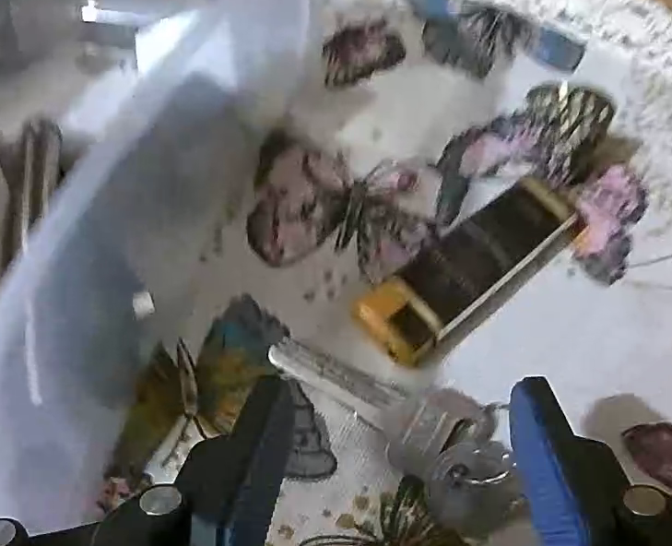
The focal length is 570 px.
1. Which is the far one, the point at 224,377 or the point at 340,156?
point at 340,156
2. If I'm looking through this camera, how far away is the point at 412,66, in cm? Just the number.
22.0
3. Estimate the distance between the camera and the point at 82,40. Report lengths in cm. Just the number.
23.2
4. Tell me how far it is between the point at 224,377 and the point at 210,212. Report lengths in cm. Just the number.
5.5
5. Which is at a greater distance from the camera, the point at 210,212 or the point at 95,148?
point at 210,212
